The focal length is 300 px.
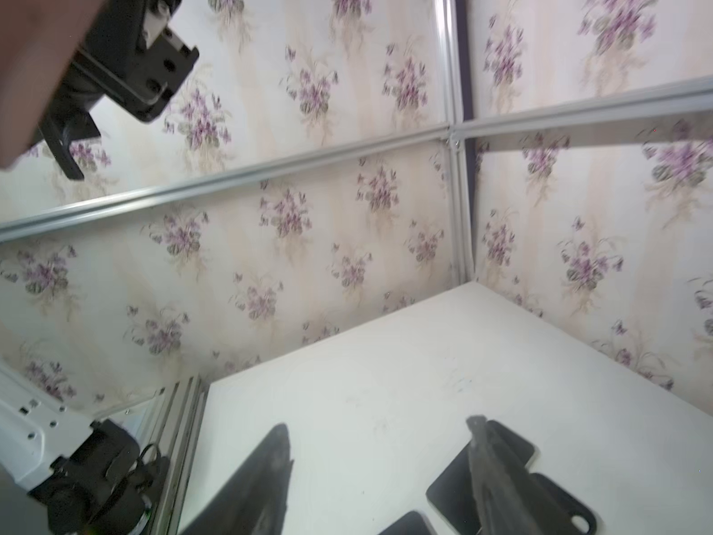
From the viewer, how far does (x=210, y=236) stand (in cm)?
67.0

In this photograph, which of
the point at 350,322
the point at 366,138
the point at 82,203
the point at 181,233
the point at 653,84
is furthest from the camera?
the point at 350,322

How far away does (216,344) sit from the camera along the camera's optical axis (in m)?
0.733

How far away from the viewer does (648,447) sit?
0.363 meters

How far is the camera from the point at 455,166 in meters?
0.753

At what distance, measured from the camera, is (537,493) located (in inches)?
2.54

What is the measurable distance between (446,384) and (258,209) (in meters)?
0.514

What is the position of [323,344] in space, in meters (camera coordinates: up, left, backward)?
(-0.171, 0.076, -0.731)

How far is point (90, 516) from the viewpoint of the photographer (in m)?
0.375

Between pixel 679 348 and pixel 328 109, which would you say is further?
pixel 328 109

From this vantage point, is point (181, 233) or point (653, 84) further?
point (181, 233)

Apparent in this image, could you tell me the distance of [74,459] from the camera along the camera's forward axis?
1.239 ft

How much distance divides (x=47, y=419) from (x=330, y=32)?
0.730 metres

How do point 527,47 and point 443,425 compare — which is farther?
point 527,47

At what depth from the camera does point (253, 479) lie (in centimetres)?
7.7

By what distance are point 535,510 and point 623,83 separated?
60.9 cm

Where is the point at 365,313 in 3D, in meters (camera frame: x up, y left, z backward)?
(-0.118, -0.030, -0.835)

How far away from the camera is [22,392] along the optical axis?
14.19 inches

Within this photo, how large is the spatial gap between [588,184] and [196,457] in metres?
0.812

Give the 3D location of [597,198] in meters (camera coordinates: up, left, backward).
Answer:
(0.114, -0.428, -0.509)

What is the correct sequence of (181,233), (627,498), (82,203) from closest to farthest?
(627,498)
(82,203)
(181,233)

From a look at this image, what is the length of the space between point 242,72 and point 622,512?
844mm

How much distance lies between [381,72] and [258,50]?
258 mm
